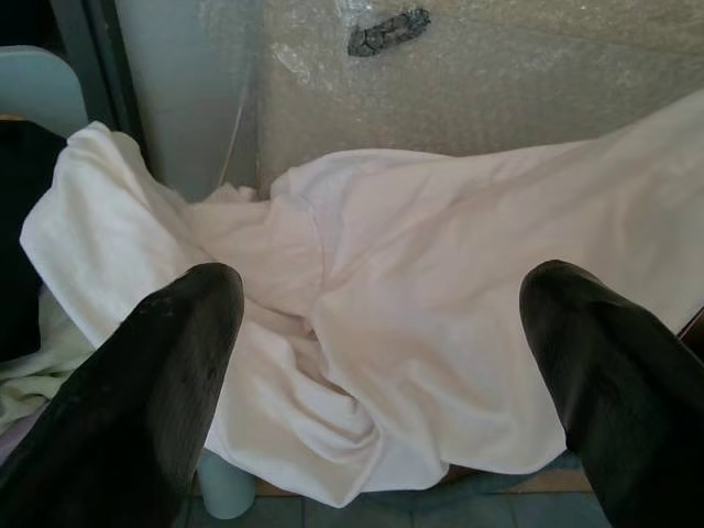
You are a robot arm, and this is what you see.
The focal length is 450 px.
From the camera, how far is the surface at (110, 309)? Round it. 10 in.
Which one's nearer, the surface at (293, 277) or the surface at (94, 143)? The surface at (94, 143).
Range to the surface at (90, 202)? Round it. 10 in.
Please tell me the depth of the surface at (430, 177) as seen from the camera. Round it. 12 in.
